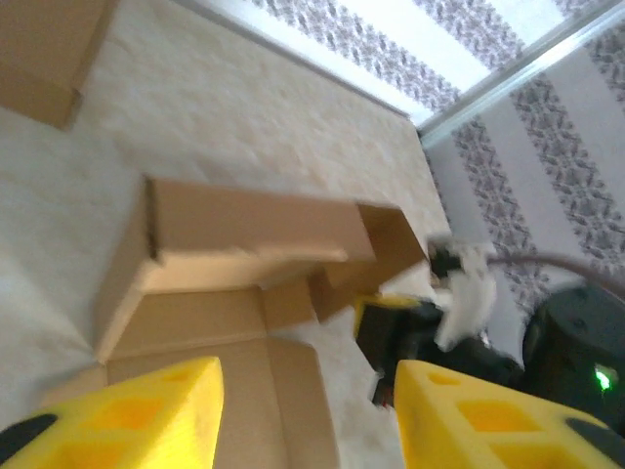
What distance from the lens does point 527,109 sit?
72.9 cm

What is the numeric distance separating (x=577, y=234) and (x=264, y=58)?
1.919 feet

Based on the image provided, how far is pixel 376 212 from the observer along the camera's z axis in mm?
310

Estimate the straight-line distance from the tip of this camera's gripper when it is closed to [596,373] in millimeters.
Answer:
155

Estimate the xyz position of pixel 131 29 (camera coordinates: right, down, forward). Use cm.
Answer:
(-19.5, -23.2, 42.4)

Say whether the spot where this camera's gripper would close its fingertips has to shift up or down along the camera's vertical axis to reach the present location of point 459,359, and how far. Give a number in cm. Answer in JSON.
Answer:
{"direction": "down", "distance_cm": 4.7}

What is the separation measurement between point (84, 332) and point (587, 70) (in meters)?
0.83

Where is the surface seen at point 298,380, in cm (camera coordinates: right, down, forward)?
(-0.7, 14.0, 37.6)

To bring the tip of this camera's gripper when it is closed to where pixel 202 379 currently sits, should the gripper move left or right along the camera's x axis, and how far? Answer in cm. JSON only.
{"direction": "left", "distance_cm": 2.2}

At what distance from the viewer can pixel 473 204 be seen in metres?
0.79

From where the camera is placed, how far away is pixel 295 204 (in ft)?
0.79

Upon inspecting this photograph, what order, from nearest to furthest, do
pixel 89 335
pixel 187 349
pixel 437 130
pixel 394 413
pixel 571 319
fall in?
pixel 571 319 < pixel 89 335 < pixel 187 349 < pixel 394 413 < pixel 437 130

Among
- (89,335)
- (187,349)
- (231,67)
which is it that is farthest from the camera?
(231,67)

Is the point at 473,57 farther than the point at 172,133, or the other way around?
the point at 473,57

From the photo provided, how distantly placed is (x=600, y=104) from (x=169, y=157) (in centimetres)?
69.6

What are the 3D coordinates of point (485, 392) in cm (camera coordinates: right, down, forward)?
(3.4, 2.9, 7.3)

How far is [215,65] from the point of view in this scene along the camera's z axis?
49.0 cm

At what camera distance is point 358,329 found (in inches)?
12.75

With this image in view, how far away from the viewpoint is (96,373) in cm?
27.4

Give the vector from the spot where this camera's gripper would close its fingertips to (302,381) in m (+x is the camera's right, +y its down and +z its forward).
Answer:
(-0.004, 0.107, 0.284)

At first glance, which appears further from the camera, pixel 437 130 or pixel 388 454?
pixel 437 130

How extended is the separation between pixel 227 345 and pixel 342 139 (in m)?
0.39

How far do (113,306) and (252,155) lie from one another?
0.28m

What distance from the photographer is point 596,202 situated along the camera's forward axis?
0.62 meters

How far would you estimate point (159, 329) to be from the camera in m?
0.32

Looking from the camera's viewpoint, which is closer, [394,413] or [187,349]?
[187,349]

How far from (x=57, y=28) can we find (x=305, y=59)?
1.350 ft
